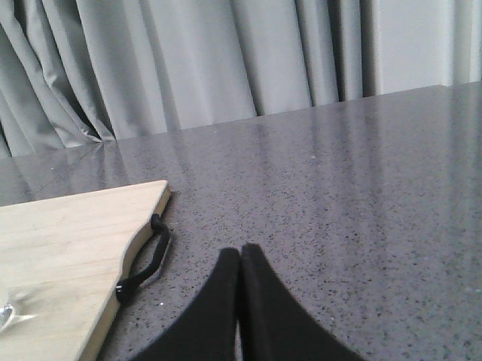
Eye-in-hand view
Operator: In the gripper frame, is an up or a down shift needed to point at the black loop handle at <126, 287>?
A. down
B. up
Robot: A
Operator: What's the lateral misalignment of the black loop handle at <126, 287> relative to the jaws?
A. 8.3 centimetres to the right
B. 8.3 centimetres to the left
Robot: B
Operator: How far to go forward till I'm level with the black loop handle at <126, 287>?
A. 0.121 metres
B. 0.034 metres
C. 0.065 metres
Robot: A
